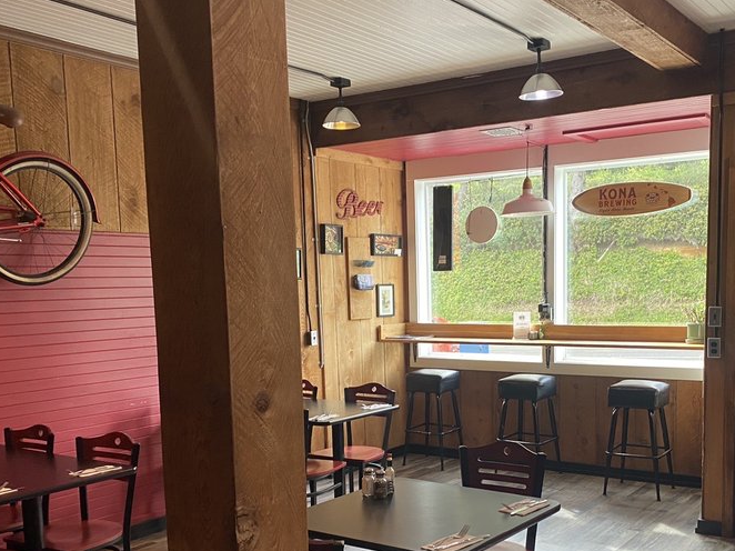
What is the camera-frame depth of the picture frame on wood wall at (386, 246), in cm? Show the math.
Edge pixels: (370, 245), (403, 245)
Physical size parallel to the image plane: about 29.6 cm
Size in the image = 403 - 370 = 33 px
Focal length: about 820 px
Depth = focal length * physical size / size in the image = 820 * 29.6 / 33 = 735.5 cm
